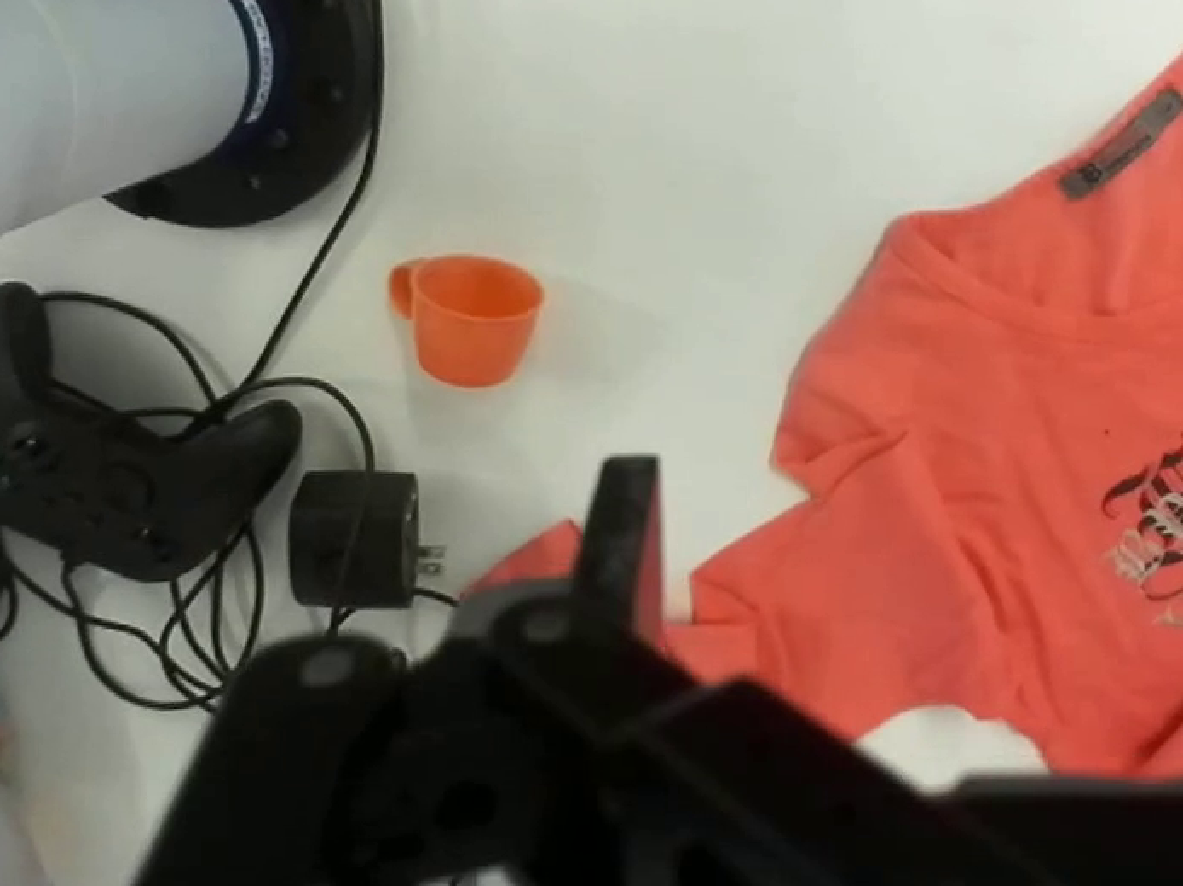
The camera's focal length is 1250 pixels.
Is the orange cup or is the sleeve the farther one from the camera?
The sleeve
